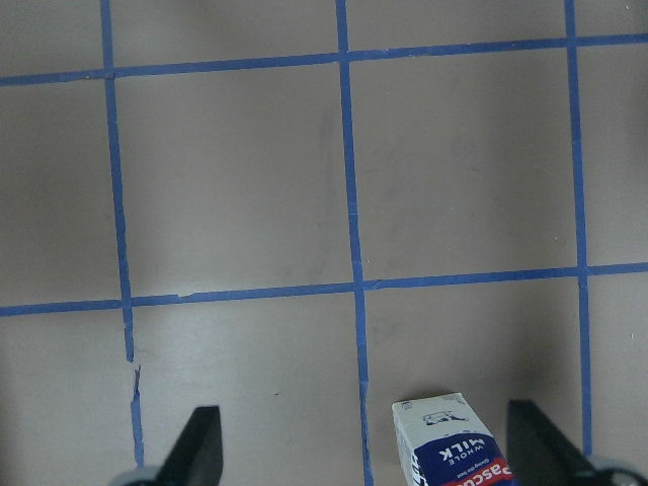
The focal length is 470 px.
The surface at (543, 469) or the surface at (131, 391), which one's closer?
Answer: The surface at (543, 469)
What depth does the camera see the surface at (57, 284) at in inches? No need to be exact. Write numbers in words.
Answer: Nineteen inches
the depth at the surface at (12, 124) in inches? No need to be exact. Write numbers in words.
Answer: Nineteen inches
